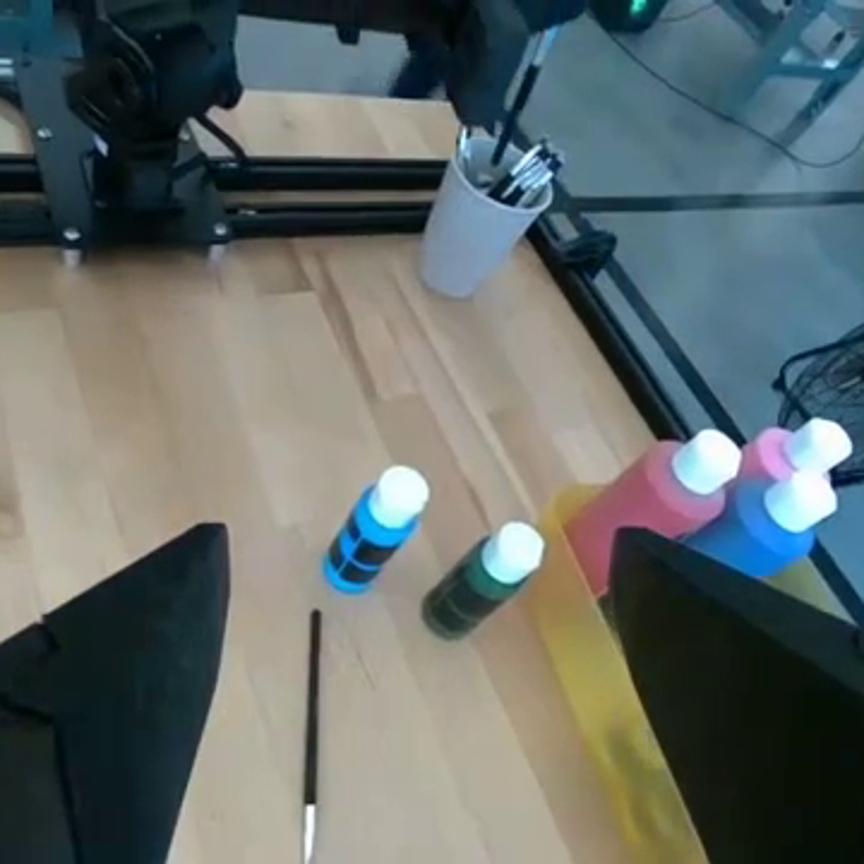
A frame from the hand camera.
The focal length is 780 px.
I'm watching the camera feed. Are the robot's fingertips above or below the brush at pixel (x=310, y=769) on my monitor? above
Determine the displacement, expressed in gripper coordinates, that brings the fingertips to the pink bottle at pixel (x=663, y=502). right 15.0 cm, down 12.5 cm and forward 27.4 cm
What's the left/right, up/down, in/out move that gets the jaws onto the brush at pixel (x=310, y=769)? left 3.4 cm, down 25.1 cm and forward 22.0 cm
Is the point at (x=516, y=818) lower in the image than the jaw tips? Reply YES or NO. YES
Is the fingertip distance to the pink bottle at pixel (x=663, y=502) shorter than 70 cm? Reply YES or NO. YES
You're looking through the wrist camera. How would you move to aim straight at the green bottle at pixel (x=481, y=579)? right 5.6 cm and down 16.8 cm
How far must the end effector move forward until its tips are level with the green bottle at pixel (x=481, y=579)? 26.9 cm
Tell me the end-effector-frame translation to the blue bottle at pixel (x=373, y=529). left 0.2 cm, down 14.0 cm and forward 27.4 cm
